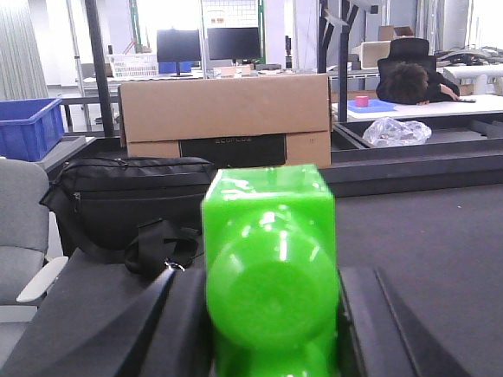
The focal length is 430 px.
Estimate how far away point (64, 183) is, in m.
0.773
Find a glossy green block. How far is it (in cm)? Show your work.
Location: (270, 281)
Edge pixels: (206, 289), (339, 282)
Size in the image = √((339 − 206)² + (289 − 282)²) = 133 px
Actual size ≈ 2.7 cm
Depth = focal length × actual size / size in the image = 430 × 2.7 / 133 = 8.7 cm
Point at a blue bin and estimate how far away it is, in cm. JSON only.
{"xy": [28, 127], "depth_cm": 139.8}
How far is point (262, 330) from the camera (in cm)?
8.2
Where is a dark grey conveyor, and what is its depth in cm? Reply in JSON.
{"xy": [459, 263], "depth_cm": 70.2}
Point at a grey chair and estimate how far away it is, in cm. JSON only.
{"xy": [22, 237], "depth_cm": 112.8}
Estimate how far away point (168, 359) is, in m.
0.075
